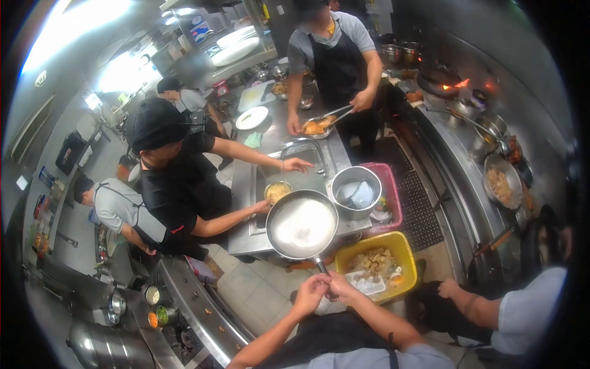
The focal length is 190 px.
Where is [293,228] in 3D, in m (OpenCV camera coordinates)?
(0.011, 0.195, 0.807)

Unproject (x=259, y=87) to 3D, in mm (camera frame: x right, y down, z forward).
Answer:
(-299, -906, 1613)

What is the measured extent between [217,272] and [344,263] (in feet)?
4.481

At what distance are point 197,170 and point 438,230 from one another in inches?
71.88

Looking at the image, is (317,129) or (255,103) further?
(255,103)

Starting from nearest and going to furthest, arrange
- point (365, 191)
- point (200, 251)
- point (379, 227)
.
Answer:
point (365, 191), point (379, 227), point (200, 251)

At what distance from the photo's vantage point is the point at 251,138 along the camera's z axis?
1226 mm

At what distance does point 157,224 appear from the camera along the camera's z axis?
3.761ft

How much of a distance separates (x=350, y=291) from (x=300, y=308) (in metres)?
0.150

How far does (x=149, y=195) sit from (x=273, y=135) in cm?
87.1

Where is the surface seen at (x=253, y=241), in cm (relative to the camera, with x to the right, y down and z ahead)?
(-17.5, 26.8, 84.3)

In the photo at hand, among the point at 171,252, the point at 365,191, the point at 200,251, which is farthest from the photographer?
the point at 200,251

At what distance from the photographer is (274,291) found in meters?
1.406

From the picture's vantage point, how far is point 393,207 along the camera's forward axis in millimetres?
1052

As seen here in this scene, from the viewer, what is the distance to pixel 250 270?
5.174ft

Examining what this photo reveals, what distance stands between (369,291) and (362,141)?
1.347 metres

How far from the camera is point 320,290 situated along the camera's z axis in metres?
0.478

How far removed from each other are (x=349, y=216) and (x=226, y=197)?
1.942 feet

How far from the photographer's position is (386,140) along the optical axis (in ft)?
6.345

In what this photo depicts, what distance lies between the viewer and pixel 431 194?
4.731ft

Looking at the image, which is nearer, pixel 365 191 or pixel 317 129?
pixel 365 191

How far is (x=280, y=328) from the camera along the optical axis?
1.258 feet
